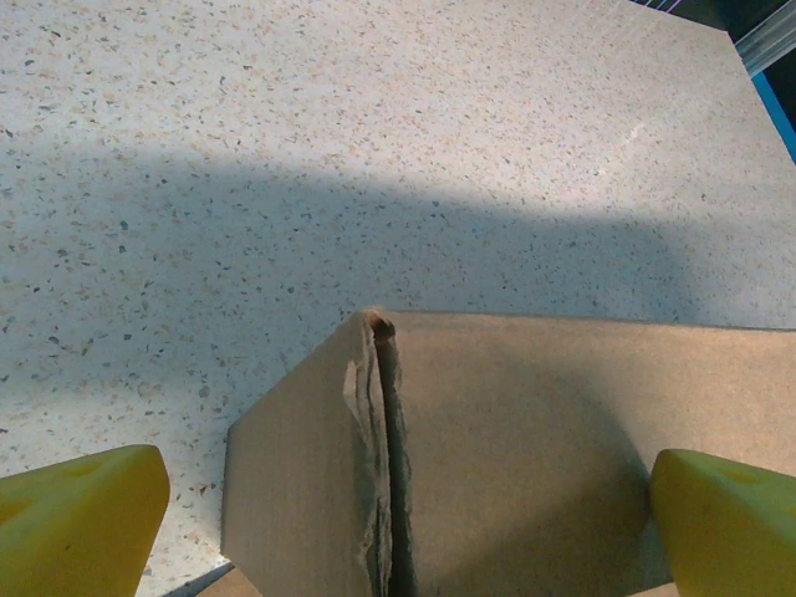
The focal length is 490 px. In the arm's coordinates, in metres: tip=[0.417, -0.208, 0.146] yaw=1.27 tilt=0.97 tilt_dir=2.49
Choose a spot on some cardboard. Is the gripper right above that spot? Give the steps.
Cardboard: pixel (440, 453)
Going straight down, the gripper lands at: (404, 475)
Offset right in the image ≈ -0.003 m
Offset up in the image ≈ 0.002 m
Image right, in the arm's axes = (cos(yaw), sin(yaw)) = (cos(1.27), sin(1.27)) = (0.296, 0.955)
Image up, in the arm's axes = (-sin(yaw), cos(yaw)) = (-0.955, 0.296)
Move = offset right × image right + offset up × image up = -0.003 × (0.296, 0.955) + 0.002 × (-0.955, 0.296) = (-0.003, -0.002) m
Target = tip + move = (0.417, -0.208) + (-0.003, -0.002) = (0.414, -0.210) m
Length of the move = √((-0.003)² + (-0.002)²) = 0.004 m
Lined up (within 0.02 m)? 0.004 < 0.02, so yes
